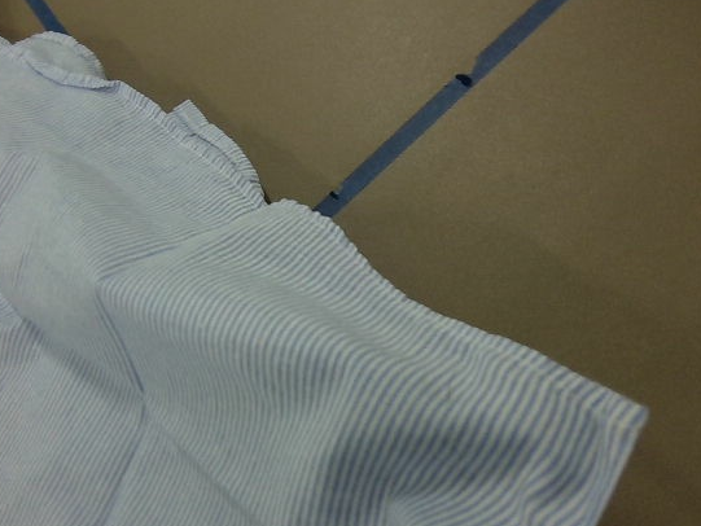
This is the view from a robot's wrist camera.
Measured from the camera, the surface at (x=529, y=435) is 14.5 cm away.
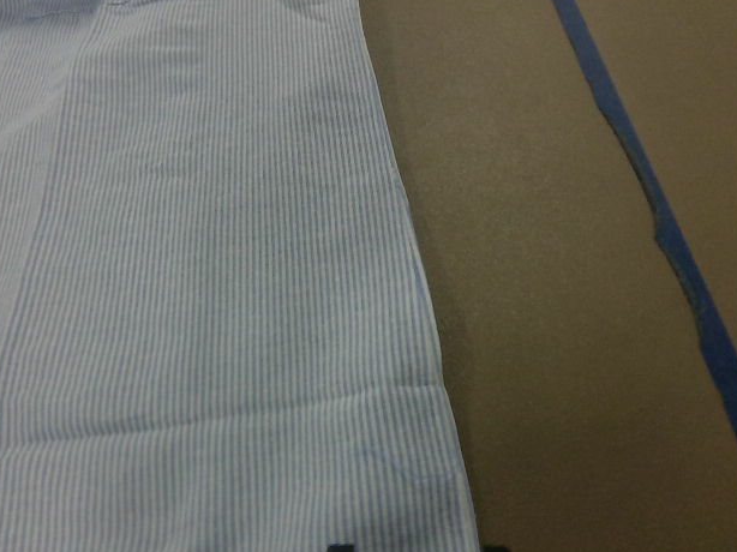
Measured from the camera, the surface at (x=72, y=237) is 23.0 cm away.
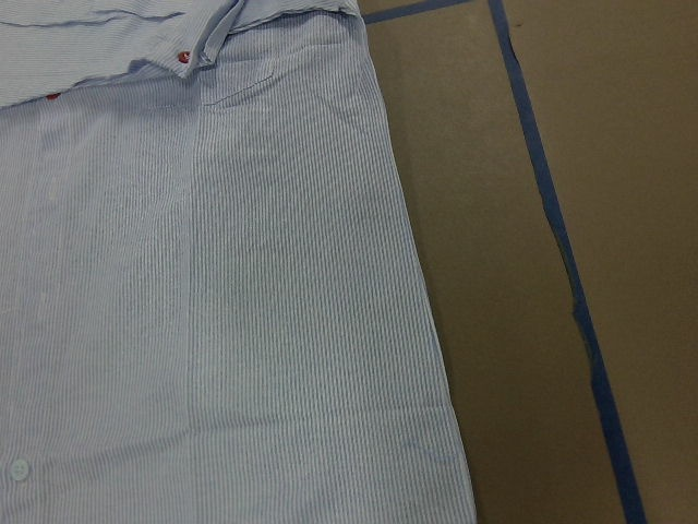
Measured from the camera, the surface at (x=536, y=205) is 32.2 cm away.
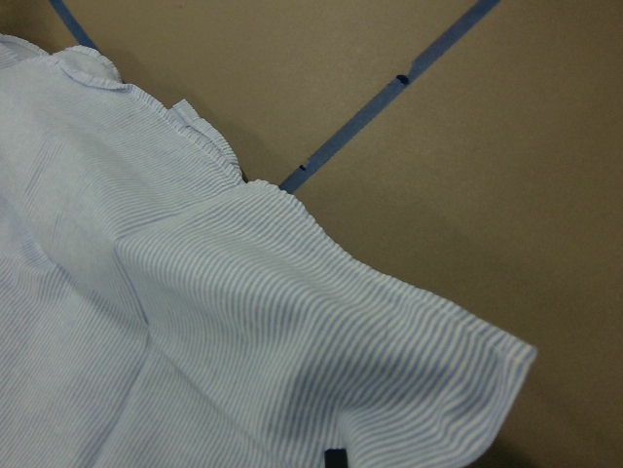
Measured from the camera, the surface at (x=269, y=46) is 29.5 cm away.
